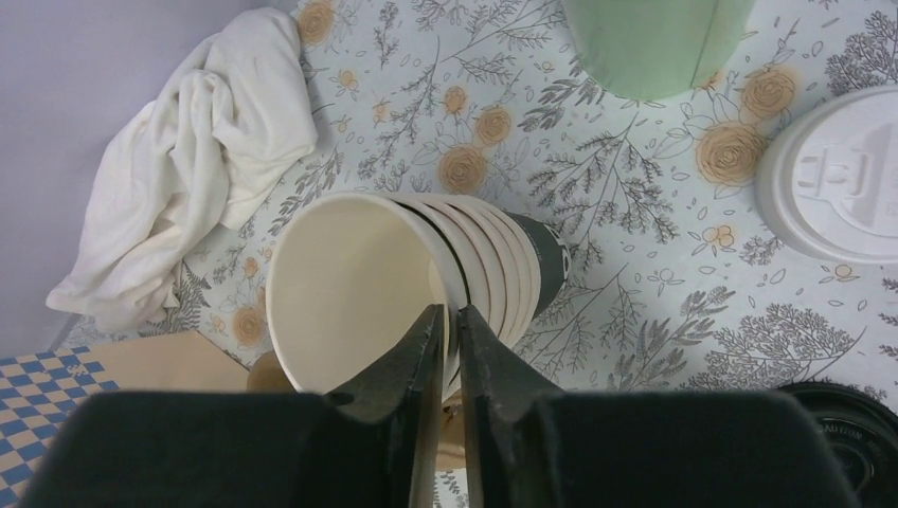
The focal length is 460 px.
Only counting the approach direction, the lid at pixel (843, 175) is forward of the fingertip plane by 9 cm.
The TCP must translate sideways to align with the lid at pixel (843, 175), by 19 cm to the right.
